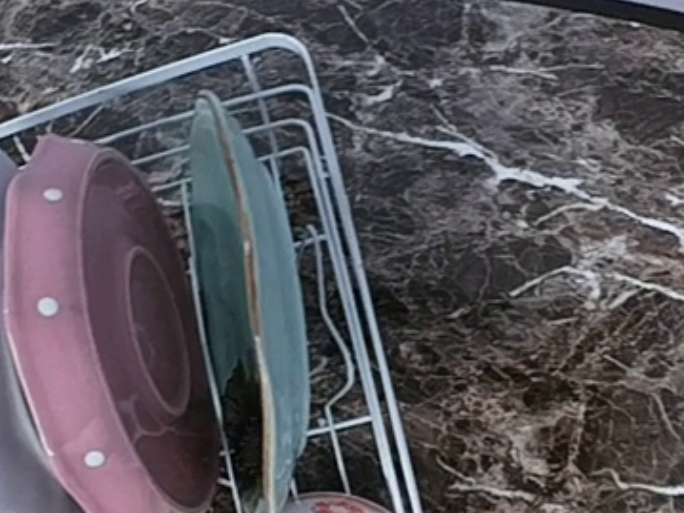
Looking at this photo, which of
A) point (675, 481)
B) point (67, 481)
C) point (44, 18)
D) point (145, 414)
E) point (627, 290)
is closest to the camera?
point (67, 481)

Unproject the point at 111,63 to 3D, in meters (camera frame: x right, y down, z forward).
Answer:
(-0.179, -0.150, 0.472)

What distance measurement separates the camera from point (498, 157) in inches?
16.25

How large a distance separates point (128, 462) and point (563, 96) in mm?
358

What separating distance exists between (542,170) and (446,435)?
177 millimetres

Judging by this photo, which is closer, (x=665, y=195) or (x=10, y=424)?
(x=10, y=424)

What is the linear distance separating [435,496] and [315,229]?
0.582 ft

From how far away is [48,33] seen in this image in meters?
0.49

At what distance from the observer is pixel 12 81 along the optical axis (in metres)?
0.48

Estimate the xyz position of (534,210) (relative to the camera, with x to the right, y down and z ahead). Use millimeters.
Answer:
(121, -28, 399)

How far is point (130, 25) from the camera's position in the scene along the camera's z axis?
483mm

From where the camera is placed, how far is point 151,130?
0.45 m

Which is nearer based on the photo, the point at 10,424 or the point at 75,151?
the point at 10,424

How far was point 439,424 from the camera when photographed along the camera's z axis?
0.36 m

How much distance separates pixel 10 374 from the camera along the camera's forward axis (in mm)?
217

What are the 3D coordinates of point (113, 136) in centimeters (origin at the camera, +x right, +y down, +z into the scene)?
(-16.5, -8.7, 44.6)

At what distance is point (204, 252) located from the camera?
1.043 ft

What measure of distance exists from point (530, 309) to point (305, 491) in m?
0.17

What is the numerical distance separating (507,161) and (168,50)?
0.866ft

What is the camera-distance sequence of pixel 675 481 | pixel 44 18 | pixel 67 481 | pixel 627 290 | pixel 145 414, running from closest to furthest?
pixel 67 481 < pixel 145 414 < pixel 675 481 < pixel 627 290 < pixel 44 18

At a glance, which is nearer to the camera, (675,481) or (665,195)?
(675,481)

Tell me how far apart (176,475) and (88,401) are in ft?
0.21

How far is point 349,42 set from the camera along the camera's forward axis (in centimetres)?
45.3
